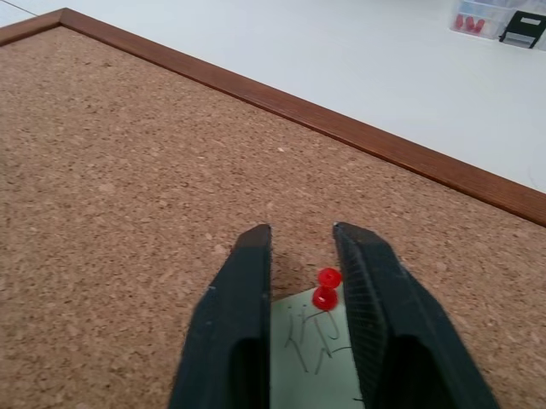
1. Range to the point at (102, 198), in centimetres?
Roughly 12.6 cm
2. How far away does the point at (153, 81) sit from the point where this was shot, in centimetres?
Roughly 18.2 cm
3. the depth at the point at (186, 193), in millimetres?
Roughly 130 mm
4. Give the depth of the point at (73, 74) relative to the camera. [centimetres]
Roughly 18.3 cm
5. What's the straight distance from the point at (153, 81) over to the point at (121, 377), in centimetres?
Roughly 15.0 cm
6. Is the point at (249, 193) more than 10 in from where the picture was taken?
No
